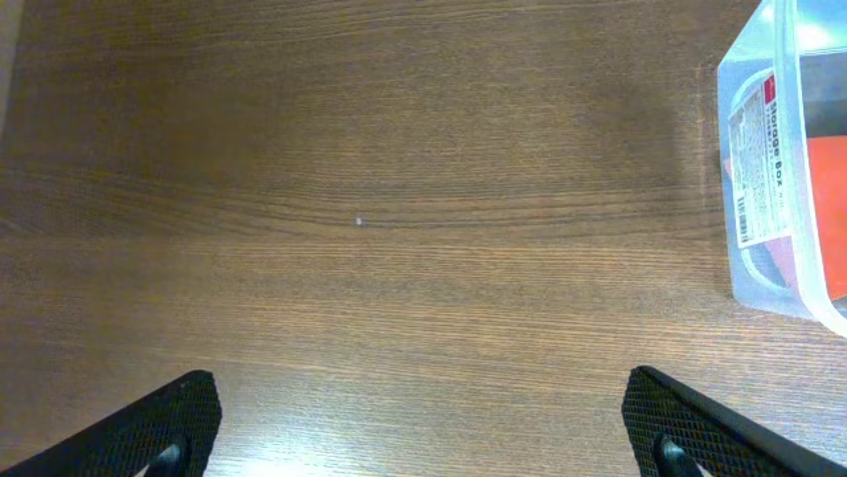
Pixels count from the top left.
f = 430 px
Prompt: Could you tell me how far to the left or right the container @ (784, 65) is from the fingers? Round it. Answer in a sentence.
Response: The lateral offset of the container @ (784, 65) from the gripper fingertips is 0.16 meters right.

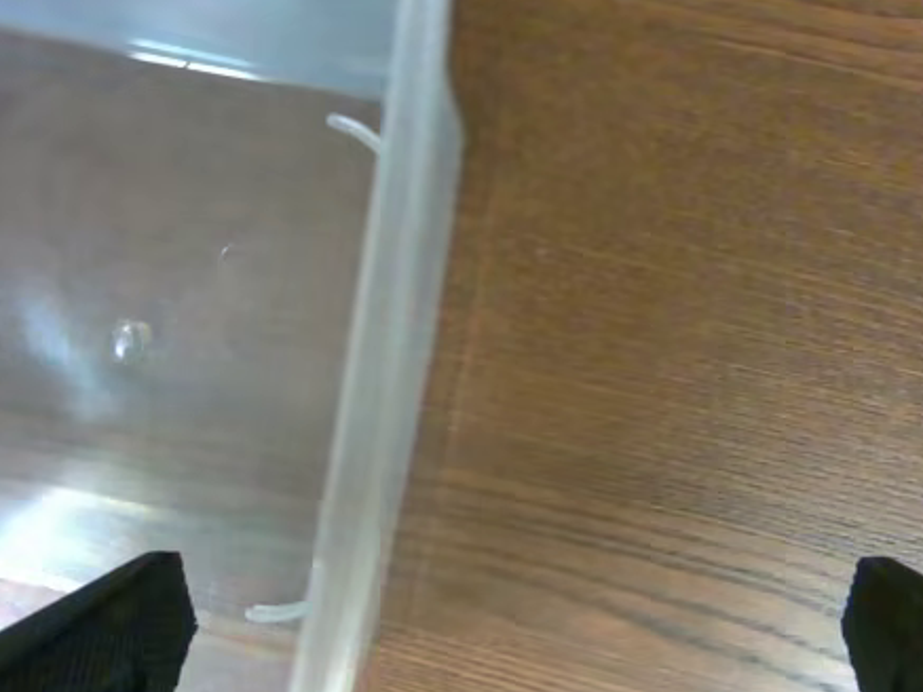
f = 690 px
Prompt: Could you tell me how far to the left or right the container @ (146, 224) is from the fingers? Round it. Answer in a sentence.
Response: The lateral offset of the container @ (146, 224) from the gripper fingertips is 0.10 meters left.

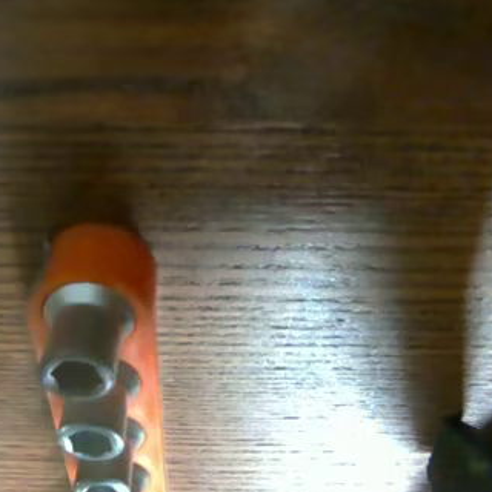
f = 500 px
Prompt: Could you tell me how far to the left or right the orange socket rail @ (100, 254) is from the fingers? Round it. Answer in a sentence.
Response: The lateral offset of the orange socket rail @ (100, 254) from the gripper fingertips is 0.01 meters left.

